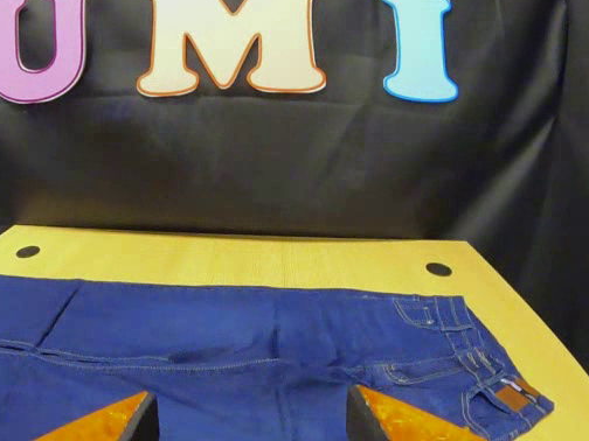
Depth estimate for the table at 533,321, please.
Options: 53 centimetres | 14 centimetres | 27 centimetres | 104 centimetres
53 centimetres
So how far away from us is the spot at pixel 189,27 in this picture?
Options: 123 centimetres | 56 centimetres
56 centimetres
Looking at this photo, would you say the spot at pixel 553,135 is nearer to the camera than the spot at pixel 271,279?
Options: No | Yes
No
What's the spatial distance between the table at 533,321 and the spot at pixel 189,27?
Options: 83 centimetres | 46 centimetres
83 centimetres
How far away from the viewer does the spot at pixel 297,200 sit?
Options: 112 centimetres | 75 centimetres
75 centimetres
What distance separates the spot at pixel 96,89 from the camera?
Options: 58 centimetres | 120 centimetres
58 centimetres
